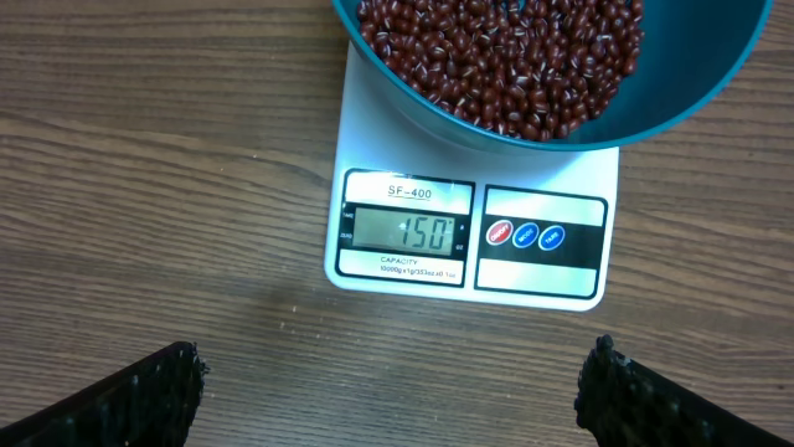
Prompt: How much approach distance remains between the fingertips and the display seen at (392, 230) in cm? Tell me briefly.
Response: Around 11.7 centimetres forward.

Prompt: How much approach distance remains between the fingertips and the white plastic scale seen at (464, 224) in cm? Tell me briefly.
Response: Around 12.0 centimetres forward.

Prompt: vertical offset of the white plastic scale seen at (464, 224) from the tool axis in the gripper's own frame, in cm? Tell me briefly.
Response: Shift 2.1 centimetres down.

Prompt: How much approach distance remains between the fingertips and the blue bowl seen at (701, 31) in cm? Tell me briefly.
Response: Around 11.0 centimetres forward.

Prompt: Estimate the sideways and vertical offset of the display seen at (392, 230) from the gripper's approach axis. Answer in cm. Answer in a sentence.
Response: It's 0.3 centimetres left and 2.3 centimetres down in the gripper's frame.

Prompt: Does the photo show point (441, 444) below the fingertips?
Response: Yes.

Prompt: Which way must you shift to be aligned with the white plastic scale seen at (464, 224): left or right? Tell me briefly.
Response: Right, I think.

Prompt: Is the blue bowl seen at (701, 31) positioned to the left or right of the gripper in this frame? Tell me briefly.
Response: I'd say right.

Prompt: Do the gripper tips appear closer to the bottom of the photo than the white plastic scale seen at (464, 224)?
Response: Yes.

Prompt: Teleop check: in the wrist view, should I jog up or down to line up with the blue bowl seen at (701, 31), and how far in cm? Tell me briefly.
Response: Should be 7.1 centimetres up.

